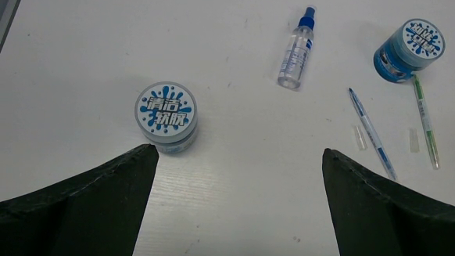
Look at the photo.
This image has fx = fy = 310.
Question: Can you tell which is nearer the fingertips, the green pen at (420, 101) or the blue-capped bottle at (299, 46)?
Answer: blue-capped bottle

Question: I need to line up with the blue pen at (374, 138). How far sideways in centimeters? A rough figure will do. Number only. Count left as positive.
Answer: -17

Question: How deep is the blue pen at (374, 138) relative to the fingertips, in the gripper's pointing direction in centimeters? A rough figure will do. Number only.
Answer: 17

